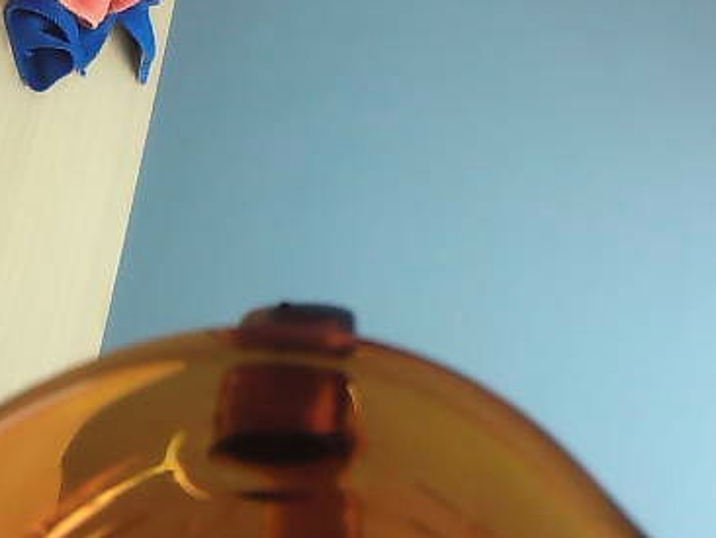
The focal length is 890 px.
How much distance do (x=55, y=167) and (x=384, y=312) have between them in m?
1.33

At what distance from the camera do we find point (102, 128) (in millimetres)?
711

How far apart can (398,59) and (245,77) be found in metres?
0.39

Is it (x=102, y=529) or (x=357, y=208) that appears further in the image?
(x=357, y=208)

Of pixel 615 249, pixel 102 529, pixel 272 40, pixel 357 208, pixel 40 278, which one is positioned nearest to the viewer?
pixel 102 529

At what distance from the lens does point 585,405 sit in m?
1.78

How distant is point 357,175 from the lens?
209.0 centimetres

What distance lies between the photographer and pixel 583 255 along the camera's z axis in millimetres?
1918

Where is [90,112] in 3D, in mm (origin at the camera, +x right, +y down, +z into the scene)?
(-205, -121, 688)

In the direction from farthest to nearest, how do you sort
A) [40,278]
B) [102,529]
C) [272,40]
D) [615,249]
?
[272,40], [615,249], [40,278], [102,529]

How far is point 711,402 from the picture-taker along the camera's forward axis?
68.66 inches

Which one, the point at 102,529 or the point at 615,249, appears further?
the point at 615,249

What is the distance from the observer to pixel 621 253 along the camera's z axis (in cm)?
190.7

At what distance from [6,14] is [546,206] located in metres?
1.56

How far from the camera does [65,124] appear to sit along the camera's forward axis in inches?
25.45

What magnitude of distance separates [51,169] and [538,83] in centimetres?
168.1

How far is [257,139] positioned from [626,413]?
106.9 centimetres

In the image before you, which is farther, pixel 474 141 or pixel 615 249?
pixel 474 141

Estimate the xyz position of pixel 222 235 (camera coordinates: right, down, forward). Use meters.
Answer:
(-0.315, -0.077, 2.064)

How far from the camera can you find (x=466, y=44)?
2215 millimetres

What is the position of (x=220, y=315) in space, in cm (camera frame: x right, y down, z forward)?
(-30.4, 10.3, 197.1)

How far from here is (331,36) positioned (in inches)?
90.15

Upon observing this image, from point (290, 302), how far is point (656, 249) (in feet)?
2.63
